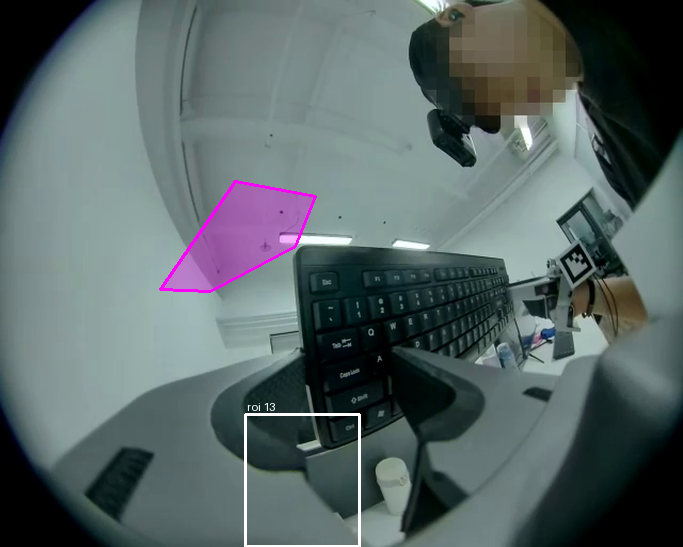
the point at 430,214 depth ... 354 cm.
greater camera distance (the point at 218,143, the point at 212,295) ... The point at 212,295.
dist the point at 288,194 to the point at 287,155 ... 62 cm.
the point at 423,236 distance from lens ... 435 cm.
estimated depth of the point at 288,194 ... 230 cm.
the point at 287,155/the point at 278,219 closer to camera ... The point at 287,155.
